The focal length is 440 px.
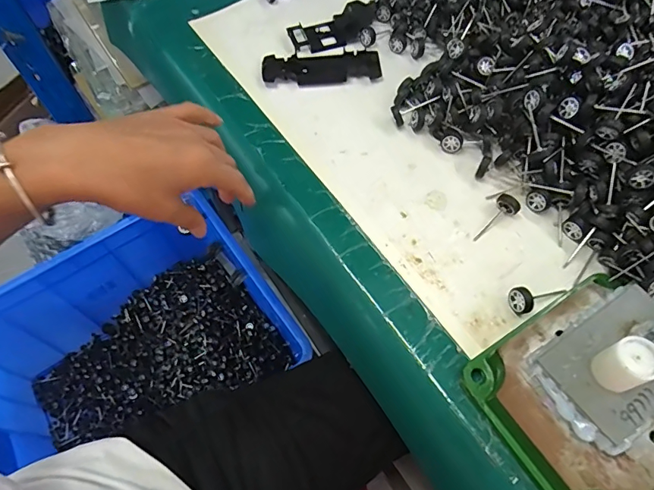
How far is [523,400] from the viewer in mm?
278

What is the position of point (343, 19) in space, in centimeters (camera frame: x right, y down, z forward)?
(1.9, -26.0, 51.3)

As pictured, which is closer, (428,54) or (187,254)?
(428,54)

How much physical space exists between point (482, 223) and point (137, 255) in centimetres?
83.7

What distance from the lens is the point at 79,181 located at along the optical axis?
280 mm

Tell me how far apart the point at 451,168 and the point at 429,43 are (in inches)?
6.68

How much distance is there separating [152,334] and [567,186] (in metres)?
0.922

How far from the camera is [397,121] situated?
0.435m

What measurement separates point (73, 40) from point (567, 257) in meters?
0.997

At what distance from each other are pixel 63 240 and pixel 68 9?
0.495 meters

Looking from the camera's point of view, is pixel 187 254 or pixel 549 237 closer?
pixel 549 237

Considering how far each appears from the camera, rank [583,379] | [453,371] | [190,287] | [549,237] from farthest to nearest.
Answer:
[190,287] → [549,237] → [453,371] → [583,379]

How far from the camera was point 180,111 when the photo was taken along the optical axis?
35.2 cm

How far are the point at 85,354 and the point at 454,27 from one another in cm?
108.6

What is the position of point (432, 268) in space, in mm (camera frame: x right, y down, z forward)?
(86, 19, 361)

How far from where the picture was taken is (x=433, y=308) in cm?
34.3

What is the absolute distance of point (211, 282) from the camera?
1079mm

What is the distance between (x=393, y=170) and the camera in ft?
1.355

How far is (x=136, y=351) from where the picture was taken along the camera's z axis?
1.051 metres

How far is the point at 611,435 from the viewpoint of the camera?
0.856 feet

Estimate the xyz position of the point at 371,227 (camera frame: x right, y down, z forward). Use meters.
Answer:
(0.038, -0.015, 0.380)

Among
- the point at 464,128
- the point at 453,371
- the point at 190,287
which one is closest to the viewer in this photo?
the point at 453,371

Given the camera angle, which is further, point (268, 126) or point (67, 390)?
point (67, 390)
